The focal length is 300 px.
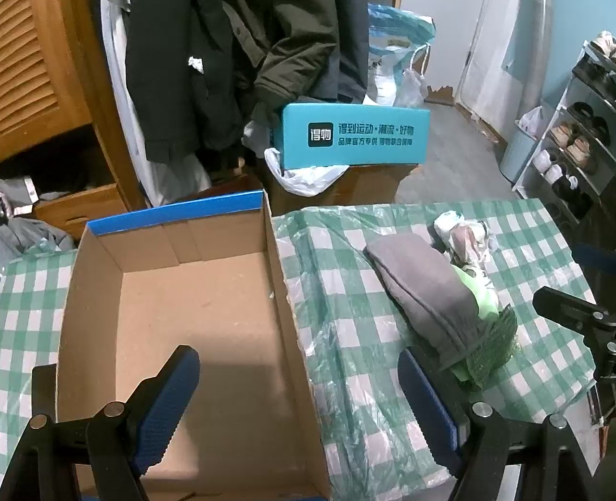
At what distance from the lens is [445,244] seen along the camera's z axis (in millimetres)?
423

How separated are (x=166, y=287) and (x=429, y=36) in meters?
0.669

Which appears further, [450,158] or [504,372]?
[450,158]

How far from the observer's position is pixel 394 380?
1.016 ft

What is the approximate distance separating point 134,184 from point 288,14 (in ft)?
2.065

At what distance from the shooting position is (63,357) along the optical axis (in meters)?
0.190

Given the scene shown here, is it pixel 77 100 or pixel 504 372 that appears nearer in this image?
pixel 504 372

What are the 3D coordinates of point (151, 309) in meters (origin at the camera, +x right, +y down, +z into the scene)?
(-0.202, 0.075, 0.339)

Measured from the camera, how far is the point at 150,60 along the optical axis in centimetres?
40.9

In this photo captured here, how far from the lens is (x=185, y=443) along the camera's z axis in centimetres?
24.7

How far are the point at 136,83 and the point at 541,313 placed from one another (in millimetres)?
661

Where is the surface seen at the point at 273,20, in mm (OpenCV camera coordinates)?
(-66, -478, 472)

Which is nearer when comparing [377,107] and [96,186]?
[377,107]

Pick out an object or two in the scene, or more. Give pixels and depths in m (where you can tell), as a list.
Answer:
- folded grey cloth [429, 296]: 0.340 m
- green-checked table [348, 338]: 0.327 m
- wooden louvered wardrobe [25, 55]
- shoe rack [588, 137]
- teal printed box [352, 139]: 0.578 m
- green mesh scrubber [492, 344]

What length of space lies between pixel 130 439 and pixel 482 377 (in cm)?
35.5

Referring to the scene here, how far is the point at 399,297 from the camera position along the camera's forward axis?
35.8cm

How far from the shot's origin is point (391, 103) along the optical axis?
59.6cm

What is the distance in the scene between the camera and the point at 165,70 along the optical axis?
43.1cm
